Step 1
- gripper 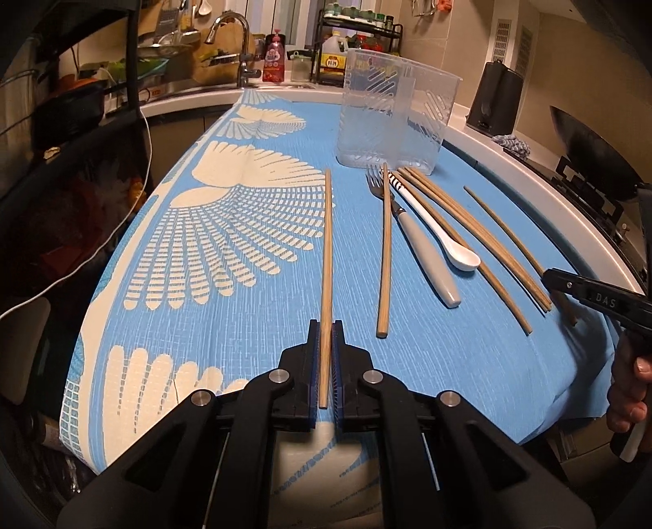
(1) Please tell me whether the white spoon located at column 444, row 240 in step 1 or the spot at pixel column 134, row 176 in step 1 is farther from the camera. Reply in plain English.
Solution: The more distant is the spot at pixel column 134, row 176 in step 1.
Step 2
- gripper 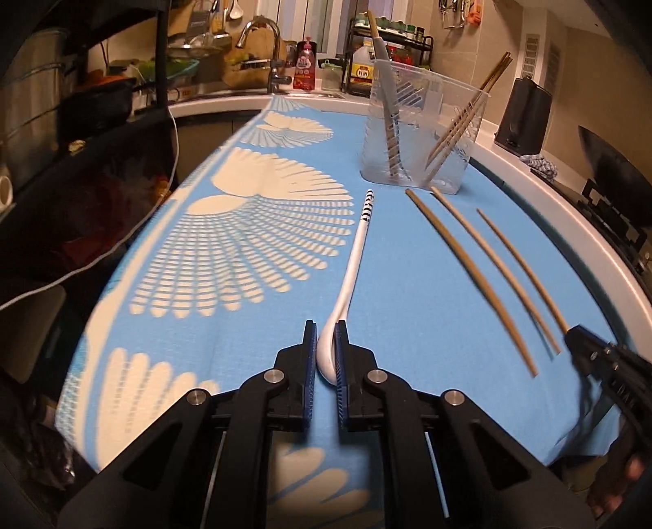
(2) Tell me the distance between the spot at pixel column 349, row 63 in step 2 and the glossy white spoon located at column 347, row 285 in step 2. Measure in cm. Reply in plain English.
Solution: Just about 114.0 cm.
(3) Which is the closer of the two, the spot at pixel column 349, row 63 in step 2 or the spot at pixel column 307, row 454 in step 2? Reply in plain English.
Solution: Pretty sure it's the spot at pixel column 307, row 454 in step 2.
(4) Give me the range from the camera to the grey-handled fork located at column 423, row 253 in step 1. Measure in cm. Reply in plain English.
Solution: The depth is 17.6 cm.
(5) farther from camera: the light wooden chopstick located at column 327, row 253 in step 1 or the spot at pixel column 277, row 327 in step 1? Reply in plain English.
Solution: The more distant is the light wooden chopstick located at column 327, row 253 in step 1.
